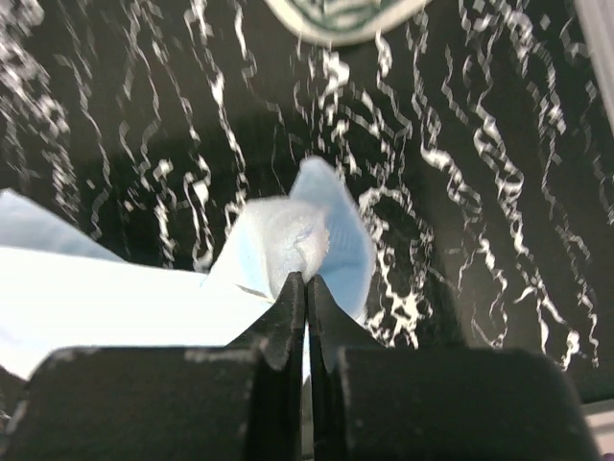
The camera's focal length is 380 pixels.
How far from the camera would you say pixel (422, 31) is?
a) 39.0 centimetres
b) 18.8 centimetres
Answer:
a)
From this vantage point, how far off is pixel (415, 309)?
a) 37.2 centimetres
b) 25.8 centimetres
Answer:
a)
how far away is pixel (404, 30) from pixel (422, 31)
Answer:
1.9 centimetres.
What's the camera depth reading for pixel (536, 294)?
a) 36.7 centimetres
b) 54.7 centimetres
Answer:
a)
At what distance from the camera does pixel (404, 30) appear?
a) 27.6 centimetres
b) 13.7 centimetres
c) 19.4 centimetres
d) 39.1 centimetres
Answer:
d)
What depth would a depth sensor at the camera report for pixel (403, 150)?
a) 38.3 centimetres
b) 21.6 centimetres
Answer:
a)
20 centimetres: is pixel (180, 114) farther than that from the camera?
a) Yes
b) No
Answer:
a)
